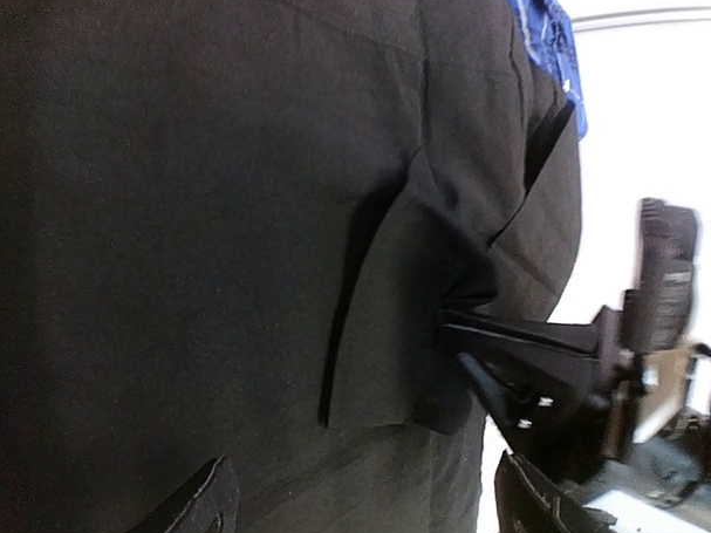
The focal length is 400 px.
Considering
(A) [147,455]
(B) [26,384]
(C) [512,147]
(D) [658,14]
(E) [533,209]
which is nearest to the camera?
(B) [26,384]

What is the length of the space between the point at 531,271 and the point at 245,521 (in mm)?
231

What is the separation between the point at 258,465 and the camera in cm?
13.6

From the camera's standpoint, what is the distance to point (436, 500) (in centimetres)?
24.5

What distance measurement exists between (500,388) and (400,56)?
17.8 cm

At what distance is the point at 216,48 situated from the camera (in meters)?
0.115

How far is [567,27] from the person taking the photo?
38.4 centimetres

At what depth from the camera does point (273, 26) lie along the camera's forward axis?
0.428 feet

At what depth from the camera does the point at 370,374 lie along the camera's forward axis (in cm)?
17.8

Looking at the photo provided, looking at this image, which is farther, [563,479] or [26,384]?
[563,479]

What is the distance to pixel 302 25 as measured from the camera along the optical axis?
14.0 centimetres

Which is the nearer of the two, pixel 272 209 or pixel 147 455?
pixel 147 455

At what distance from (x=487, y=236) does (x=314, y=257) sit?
0.125m

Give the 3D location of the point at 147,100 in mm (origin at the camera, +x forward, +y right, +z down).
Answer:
(101, -63, -50)

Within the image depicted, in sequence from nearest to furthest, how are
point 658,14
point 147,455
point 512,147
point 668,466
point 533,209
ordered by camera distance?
1. point 147,455
2. point 668,466
3. point 512,147
4. point 533,209
5. point 658,14

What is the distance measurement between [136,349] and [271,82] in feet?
0.337

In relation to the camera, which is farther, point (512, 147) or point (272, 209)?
point (512, 147)

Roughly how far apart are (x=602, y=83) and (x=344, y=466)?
0.670 m

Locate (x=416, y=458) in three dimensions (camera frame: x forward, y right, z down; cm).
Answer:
(21.7, 3.7, 11.6)

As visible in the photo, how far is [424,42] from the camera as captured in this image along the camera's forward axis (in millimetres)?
199

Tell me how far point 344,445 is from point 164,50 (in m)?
0.175

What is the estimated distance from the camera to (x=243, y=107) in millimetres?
126

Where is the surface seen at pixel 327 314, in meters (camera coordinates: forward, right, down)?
(0.160, -0.011, 0.020)
